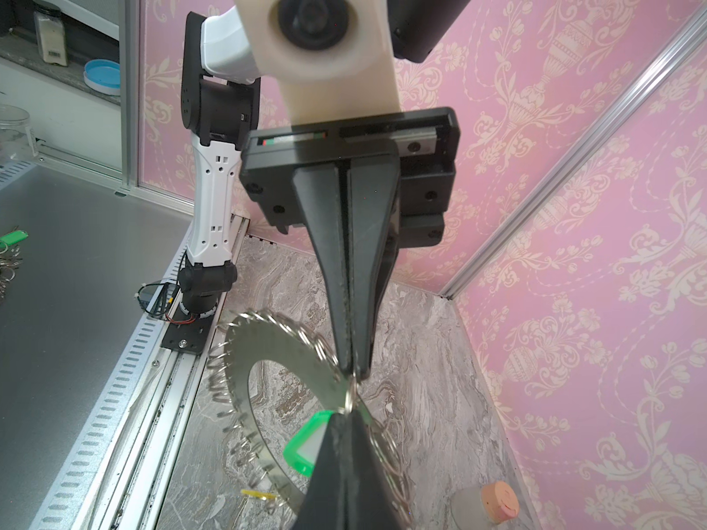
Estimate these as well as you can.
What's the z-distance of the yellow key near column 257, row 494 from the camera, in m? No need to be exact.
0.45 m
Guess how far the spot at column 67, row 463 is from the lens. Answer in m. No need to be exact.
0.38 m
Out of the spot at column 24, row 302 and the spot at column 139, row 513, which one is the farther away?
the spot at column 24, row 302
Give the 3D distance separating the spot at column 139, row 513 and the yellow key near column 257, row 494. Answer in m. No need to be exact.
0.15 m
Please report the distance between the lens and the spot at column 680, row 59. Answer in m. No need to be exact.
0.64 m
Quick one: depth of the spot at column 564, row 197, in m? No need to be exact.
0.81 m
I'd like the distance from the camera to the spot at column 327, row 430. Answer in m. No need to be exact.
0.09 m
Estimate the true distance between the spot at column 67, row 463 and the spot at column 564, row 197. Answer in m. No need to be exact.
1.11 m
